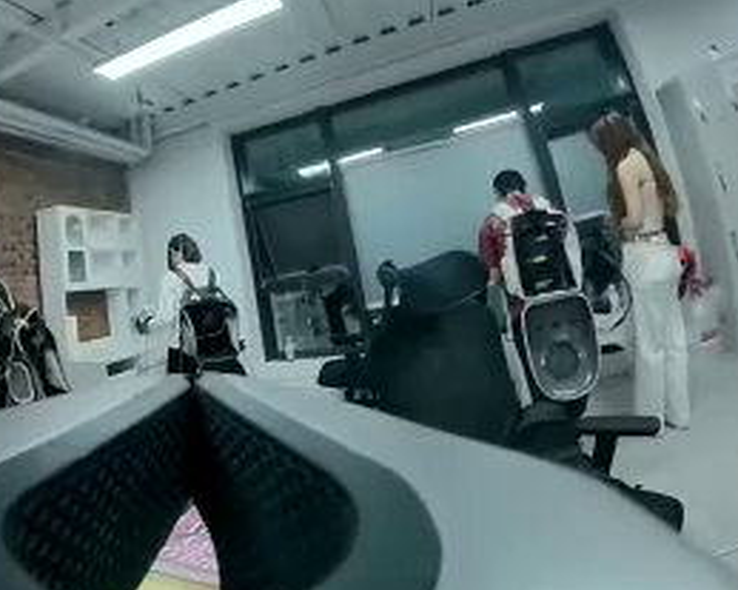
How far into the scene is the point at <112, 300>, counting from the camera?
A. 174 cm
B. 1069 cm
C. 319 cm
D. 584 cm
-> C. 319 cm
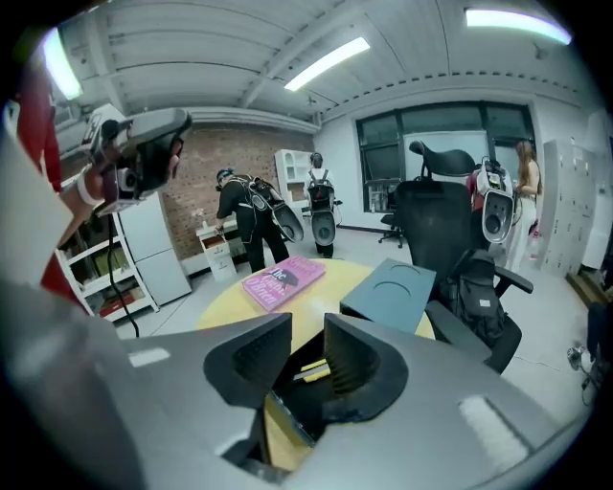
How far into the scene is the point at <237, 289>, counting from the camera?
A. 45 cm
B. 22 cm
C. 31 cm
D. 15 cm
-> A. 45 cm
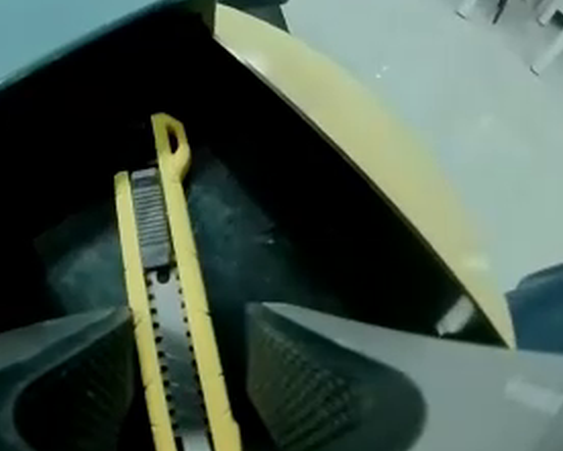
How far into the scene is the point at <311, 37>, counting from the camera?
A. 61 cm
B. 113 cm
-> B. 113 cm
